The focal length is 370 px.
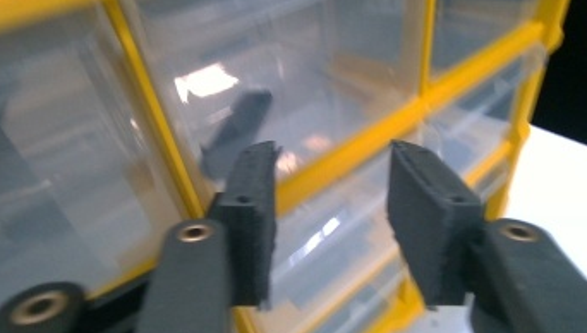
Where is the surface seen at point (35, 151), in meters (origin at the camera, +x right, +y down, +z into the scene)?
(-0.062, -0.003, 0.088)

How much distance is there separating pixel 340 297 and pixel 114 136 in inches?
6.28

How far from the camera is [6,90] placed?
7.3 centimetres

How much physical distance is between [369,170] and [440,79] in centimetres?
6.4

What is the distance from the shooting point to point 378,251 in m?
0.22

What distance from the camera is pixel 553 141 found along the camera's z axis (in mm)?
454

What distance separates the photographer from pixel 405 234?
94mm

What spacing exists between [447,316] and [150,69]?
313 millimetres

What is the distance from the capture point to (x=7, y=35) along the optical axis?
0.07 metres

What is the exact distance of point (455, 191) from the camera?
0.08 m

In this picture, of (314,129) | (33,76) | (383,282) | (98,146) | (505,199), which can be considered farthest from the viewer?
(505,199)

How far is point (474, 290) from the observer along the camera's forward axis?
74 millimetres

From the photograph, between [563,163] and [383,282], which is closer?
[383,282]

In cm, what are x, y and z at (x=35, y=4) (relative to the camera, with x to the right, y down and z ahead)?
(-4.7, -2.9, 6.6)

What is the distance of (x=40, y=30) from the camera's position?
71 mm

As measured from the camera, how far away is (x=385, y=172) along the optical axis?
18.2 cm

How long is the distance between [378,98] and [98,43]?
117 mm

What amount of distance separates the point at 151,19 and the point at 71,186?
49mm

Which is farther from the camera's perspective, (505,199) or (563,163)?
(563,163)

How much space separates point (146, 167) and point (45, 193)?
26 millimetres

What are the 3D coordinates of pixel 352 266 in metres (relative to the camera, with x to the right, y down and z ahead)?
(0.033, 0.056, 0.211)

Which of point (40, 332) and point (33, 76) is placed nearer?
point (40, 332)

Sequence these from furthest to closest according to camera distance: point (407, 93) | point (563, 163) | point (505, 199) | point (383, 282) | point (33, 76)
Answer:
point (563, 163) → point (505, 199) → point (383, 282) → point (407, 93) → point (33, 76)
